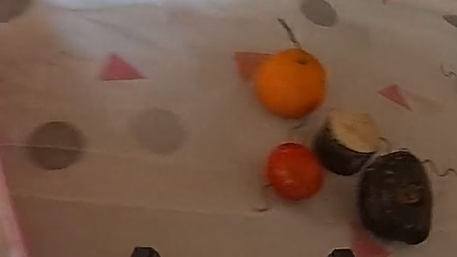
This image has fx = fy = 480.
(1) Could you tell me whether the red fruit near column 293, row 170 would fit into a gap 0.05 metres wide? Answer yes or no.
Solution: Yes
(2) For this image, determine the depth of the red fruit near column 293, row 170. Report lengths in meters.
Solution: The red fruit near column 293, row 170 is at a depth of 0.230 metres.
